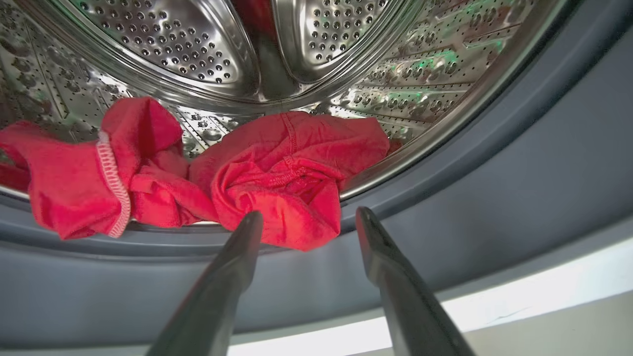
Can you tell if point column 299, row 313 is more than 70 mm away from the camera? Yes
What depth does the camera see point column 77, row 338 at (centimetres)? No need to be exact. 12 cm.
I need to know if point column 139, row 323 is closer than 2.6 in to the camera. No
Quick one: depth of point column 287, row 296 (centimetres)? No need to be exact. 16 cm.
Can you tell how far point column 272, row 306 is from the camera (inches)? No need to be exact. Roughly 6 in from the viewpoint.
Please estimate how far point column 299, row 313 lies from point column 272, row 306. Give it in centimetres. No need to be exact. The distance is about 2 cm.
